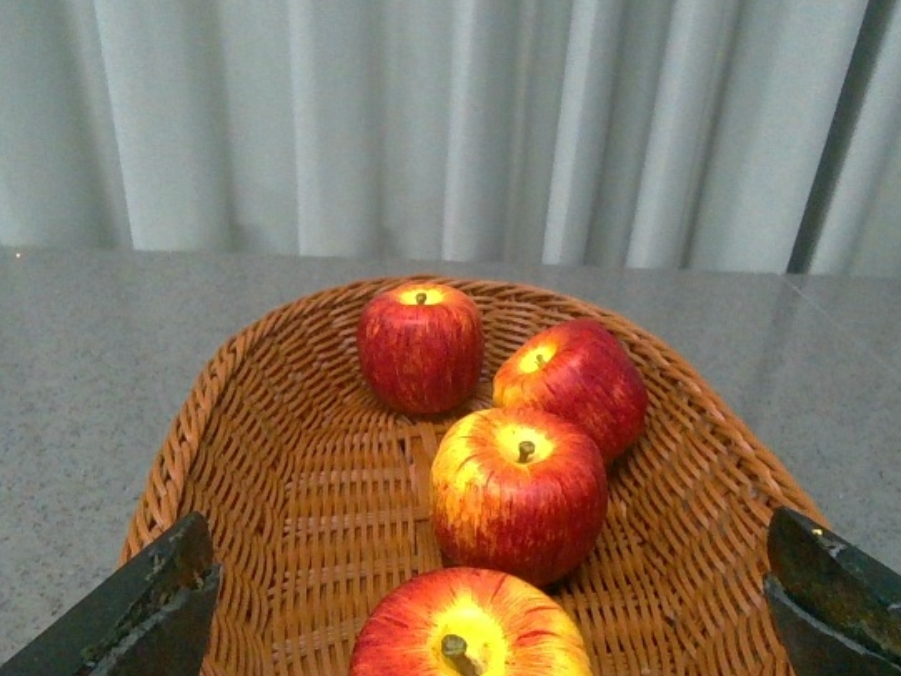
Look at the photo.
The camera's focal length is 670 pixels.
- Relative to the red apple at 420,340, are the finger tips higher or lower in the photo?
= Lower.
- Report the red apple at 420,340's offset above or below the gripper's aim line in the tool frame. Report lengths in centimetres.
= 8.3 down
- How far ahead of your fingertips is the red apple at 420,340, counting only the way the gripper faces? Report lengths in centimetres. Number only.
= 22.7
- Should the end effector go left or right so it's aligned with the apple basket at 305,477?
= left
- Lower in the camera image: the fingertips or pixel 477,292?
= The fingertips.
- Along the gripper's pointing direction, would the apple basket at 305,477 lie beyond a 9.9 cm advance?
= Yes.
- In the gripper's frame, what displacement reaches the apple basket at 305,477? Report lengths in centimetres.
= 6.5 to the left / 14.1 down / 18.9 forward
